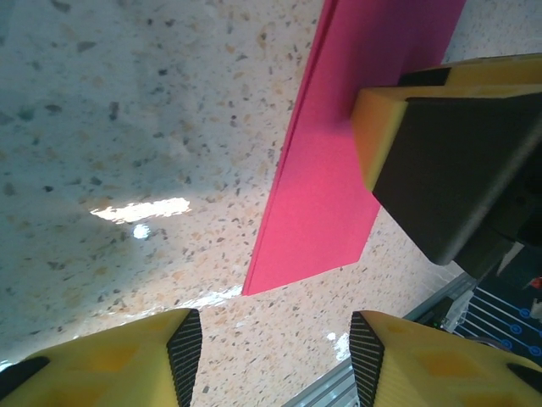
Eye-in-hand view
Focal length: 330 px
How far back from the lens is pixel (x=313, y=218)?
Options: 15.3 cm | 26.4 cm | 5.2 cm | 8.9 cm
15.3 cm
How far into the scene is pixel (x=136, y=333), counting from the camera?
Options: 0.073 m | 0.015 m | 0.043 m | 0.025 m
0.073 m
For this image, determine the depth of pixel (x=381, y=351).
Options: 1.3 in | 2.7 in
2.7 in
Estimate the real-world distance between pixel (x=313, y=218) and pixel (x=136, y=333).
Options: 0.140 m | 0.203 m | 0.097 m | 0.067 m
0.097 m
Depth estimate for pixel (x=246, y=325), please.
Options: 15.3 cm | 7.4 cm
15.3 cm
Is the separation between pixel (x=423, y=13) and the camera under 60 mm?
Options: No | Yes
No
